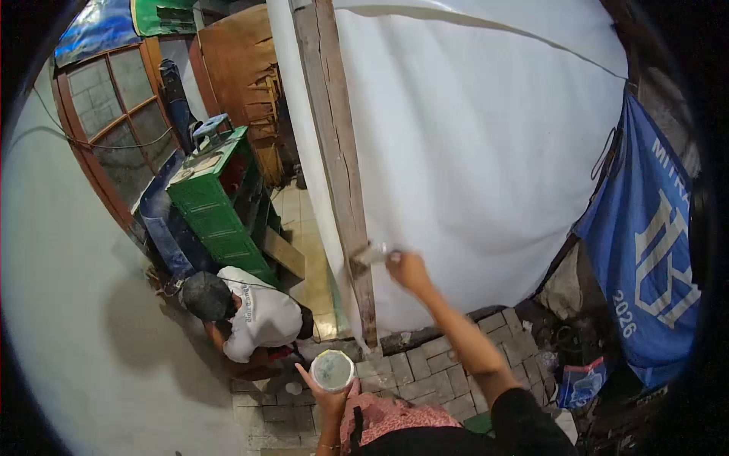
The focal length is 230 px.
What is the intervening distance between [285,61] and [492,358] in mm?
601

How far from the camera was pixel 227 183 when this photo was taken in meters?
1.093

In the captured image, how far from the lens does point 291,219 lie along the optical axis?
2.264 metres

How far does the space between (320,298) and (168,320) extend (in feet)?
3.529

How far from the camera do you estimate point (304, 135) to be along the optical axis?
382 millimetres

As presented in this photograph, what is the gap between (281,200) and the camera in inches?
98.51

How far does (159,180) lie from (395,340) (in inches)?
69.38

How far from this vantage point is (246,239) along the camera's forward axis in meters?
1.324

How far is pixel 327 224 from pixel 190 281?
1.855ft

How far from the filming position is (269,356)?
1.096 metres

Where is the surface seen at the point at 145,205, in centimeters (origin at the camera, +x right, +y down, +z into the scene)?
(-100.8, -12.4, 79.9)

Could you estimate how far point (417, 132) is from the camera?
49.1 centimetres

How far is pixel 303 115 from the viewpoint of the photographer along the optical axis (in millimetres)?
359

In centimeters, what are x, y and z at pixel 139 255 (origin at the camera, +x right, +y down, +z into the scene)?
(-107.5, 12.5, 80.7)

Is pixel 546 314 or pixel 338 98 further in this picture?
pixel 546 314

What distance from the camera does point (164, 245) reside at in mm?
804

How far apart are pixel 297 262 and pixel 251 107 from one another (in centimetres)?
164.2

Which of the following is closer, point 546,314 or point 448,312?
point 448,312

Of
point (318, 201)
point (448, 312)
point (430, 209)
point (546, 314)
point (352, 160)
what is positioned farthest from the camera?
point (546, 314)

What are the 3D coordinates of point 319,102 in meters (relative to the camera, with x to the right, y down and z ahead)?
(-0.052, -0.213, 0.344)

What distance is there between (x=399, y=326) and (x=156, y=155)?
1.868 metres

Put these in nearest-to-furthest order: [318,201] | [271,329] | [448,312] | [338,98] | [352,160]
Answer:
[338,98] → [448,312] → [352,160] → [318,201] → [271,329]

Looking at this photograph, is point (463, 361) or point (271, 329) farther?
point (271, 329)
